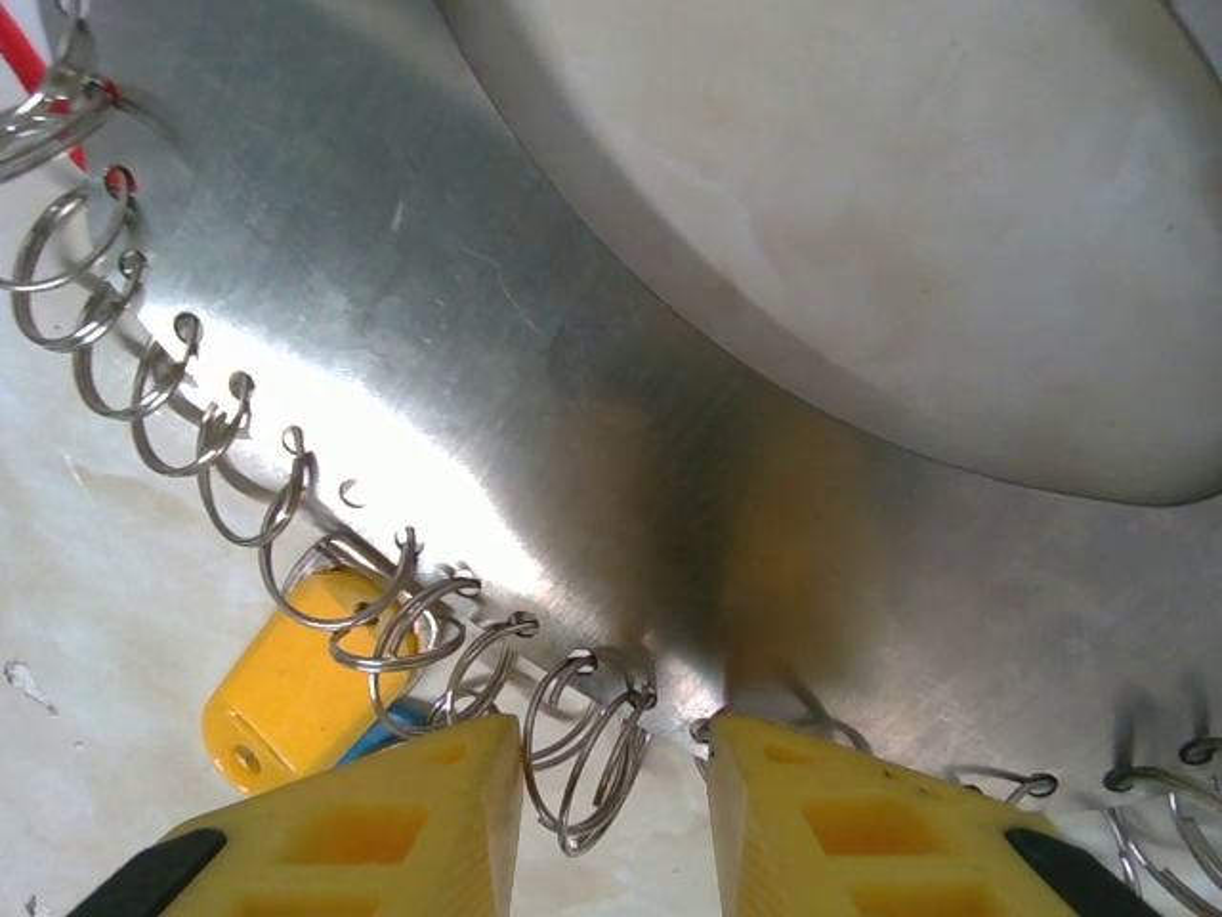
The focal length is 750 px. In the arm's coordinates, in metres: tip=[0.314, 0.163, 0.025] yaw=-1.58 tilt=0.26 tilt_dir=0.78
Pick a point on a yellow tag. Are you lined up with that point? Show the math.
Yellow tag: at (287, 698)
Spot straight below the gripper: (633, 690)
Offset right in the picture ~ -0.053 m
Offset up in the picture ~ -0.006 m
Picture right, in the arm's axes = (cos(yaw), sin(yaw)) = (cos(-1.58), sin(-1.58)) = (-0.009, -1.000)
Picture up, in the arm's axes = (-sin(yaw), cos(yaw)) = (1.000, -0.009)
Move = offset right * picture right + offset up * picture up = -0.053 * (-0.009, -1.000) + (-0.006) * (1.000, -0.009) = (-0.006, 0.053) m
Goal = tip + move = (0.314, 0.163) + (-0.006, 0.053) = (0.308, 0.216) m
Length of the move = sqrt((-0.006)**2 + 0.053**2) = 0.053 m
Lined up (within 0.02 m)? 0.053 >= 0.02, so no
